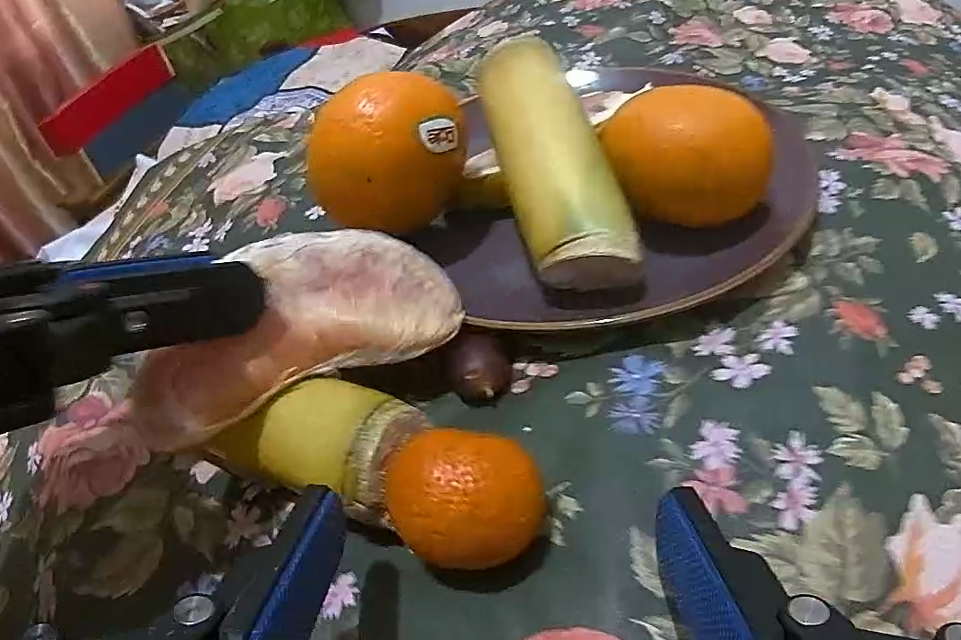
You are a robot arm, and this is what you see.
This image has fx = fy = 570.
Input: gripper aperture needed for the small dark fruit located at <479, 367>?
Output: The breadth of the small dark fruit located at <479, 367> is about 23 mm.
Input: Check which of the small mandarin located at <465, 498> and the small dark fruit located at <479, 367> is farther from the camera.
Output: In terms of distance to the camera, between the small mandarin located at <465, 498> and the small dark fruit located at <479, 367> the larger belongs to the small dark fruit.
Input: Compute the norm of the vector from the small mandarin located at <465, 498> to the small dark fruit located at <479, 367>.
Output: The vector from the small mandarin located at <465, 498> to the small dark fruit located at <479, 367> has a length of 59 mm.
